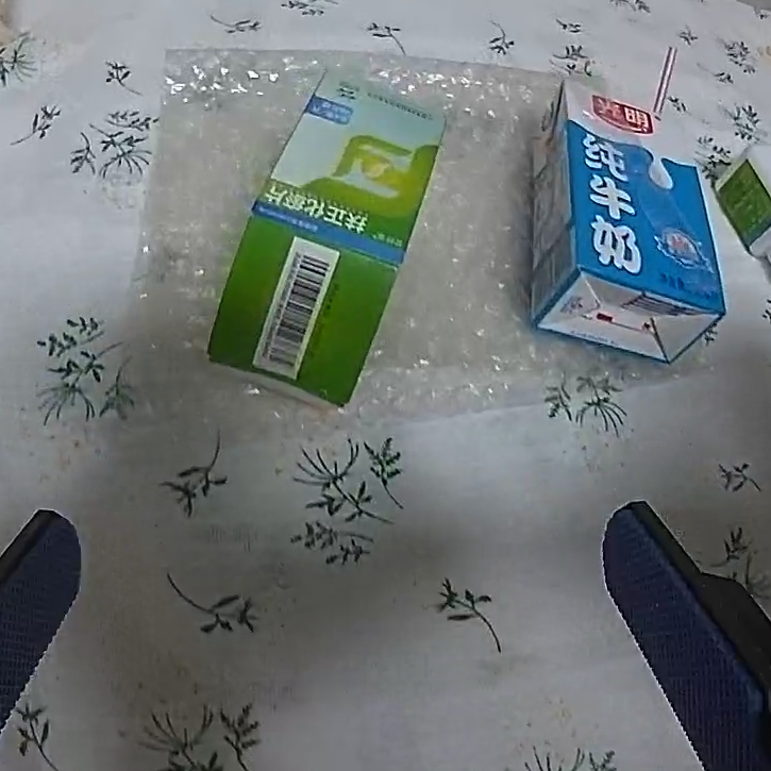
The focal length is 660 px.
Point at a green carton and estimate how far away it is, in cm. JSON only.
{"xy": [330, 229], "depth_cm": 19.2}
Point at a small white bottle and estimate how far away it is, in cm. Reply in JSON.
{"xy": [767, 196], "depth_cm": 26.6}
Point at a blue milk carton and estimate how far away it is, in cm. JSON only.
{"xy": [624, 253], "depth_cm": 20.9}
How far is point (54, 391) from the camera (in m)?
0.21
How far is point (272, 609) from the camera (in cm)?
19.0
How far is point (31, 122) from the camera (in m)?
0.27
